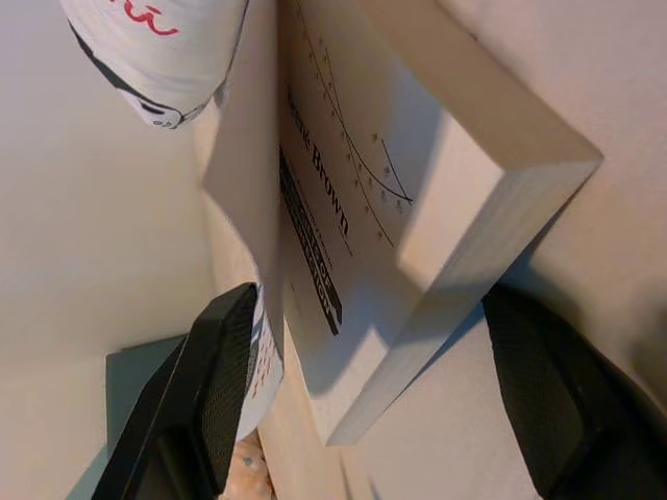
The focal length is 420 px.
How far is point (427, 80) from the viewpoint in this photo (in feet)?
0.238

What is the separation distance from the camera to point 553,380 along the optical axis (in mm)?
73

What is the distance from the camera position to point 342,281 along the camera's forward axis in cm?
10.7

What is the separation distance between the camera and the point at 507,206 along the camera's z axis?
71mm

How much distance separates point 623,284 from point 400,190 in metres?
0.046

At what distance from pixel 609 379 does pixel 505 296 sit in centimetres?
2.2

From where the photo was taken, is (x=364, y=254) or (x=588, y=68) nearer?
(x=588, y=68)

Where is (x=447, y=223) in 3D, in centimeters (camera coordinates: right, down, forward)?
(2.5, -0.5, 9.4)

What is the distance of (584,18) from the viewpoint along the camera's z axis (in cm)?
6.8

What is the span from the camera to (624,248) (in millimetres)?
67

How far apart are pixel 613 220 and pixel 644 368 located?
0.095 ft

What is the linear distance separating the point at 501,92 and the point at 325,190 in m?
0.051

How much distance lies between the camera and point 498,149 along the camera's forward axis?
0.066 metres

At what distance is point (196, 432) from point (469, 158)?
0.061 meters

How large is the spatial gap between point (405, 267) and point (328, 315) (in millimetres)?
42

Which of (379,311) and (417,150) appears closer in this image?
(417,150)

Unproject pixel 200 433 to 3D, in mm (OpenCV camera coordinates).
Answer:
(-21, 29, 65)

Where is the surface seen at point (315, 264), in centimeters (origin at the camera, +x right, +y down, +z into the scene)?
(-0.6, 0.5, 12.9)

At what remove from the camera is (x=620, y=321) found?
0.235ft

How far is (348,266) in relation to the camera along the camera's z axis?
10.4cm

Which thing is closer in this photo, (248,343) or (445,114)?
(445,114)
